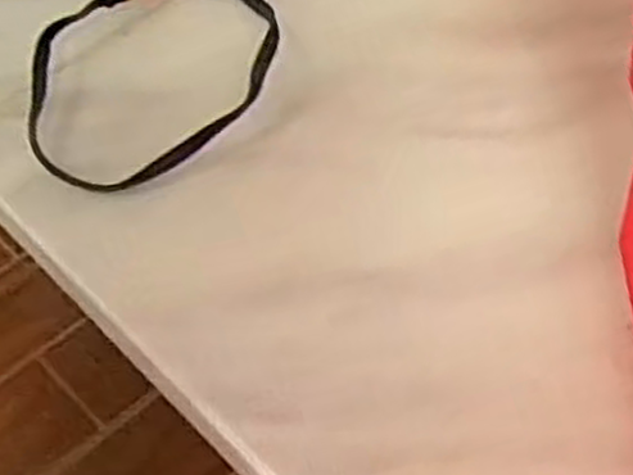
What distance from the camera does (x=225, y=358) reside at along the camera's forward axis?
35.6cm

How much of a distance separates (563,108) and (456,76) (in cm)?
5.3

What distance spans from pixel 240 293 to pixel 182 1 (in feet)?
0.58

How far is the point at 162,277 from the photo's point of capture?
380 millimetres

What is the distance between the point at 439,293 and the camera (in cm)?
36.9

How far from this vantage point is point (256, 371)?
1.155 ft

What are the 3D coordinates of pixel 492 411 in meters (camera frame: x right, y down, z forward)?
(0.060, 0.059, 0.336)

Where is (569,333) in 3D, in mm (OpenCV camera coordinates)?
(90, 34, 348)

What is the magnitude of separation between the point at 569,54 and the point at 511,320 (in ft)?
0.43

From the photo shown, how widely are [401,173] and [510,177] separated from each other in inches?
1.76

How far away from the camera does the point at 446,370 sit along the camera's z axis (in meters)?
0.35

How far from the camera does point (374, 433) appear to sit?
33.4 cm

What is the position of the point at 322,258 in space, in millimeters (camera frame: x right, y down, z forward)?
(3, 8, 386)

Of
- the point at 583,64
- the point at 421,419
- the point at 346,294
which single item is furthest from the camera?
the point at 583,64

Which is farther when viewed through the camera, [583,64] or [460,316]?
[583,64]

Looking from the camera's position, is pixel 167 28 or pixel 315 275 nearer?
pixel 315 275

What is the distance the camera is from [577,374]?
338 millimetres

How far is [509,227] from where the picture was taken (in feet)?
1.24

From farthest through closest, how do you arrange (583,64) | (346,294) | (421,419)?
1. (583,64)
2. (346,294)
3. (421,419)

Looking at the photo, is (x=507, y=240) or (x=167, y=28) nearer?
(x=507, y=240)

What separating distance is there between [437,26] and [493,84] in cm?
4.7

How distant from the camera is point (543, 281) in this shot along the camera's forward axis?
1.188 feet

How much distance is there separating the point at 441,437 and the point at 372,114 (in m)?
0.16
